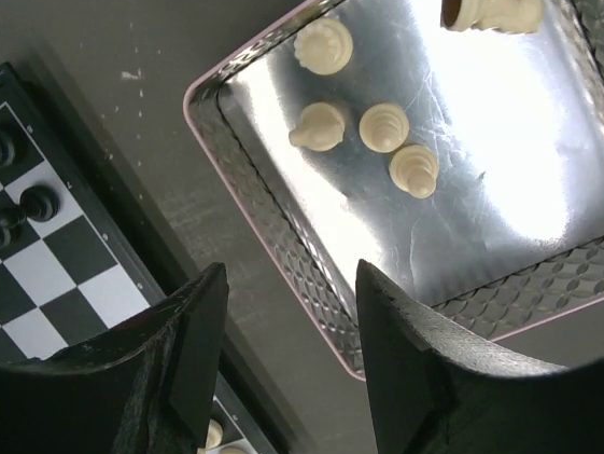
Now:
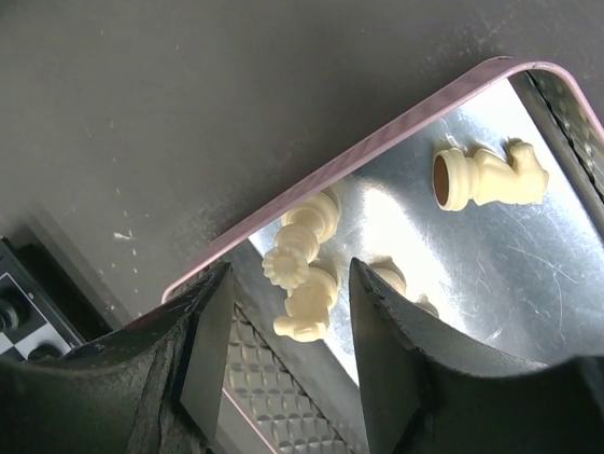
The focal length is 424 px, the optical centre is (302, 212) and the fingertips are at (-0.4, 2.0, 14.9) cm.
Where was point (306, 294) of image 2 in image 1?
[318, 117]
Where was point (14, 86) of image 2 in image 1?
out of view
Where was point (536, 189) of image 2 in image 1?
[533, 12]
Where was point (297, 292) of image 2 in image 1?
[310, 114]
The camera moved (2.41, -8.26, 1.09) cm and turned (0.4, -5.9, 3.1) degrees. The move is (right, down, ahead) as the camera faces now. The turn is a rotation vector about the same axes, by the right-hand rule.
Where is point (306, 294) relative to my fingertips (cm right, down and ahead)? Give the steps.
Match in image 1: (318, 117)
Lens distortion: small
Corrected for the turn = (318, 117) rotated by (-0.4, 5.9, -3.1) degrees = (357, 117)
Shift in y = 117 - 294 = -177 px
Pixels from centre = 117 - 212 = -95 px
Depth = (focal length * move down - pixels from centre * move ahead) / shift = (424 * (-8.26) - (-95) * 1.09) / (-177) = (-3502.24 - (-103.55)) / (-177) = -3398.69 / (-177) = 19.2 cm
Right of the camera = (x - centre x) * depth / focal length = (306 - 302) * 19.2 / 424 = 0.2 cm
Down from the camera = (y - centre y) * depth / focal length = (294 - 212) * 19.2 / 424 = 3.7 cm
From the fingertips = (right, down, depth) - fingertips = (0.2, 3.7, 19.2) - (-0.4, 2.0, 14.9) = (0.6, 1.7, 4.3) cm
Is that point where the fingertips would close? no
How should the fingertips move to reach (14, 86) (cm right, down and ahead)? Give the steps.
Match in image 1: out of view, so can't triangulate
Depth by eye ~ 21.4 cm
Right of the camera ~ -14.8 cm
Down from the camera ~ -6.5 cm
From the fingertips = (right, down, depth) - fingertips = (-14.8, -6.5, 21.4) - (-0.4, 2.0, 14.9) = (-14.4, -8.5, 6.5) cm
Is that point where the fingertips would close? no
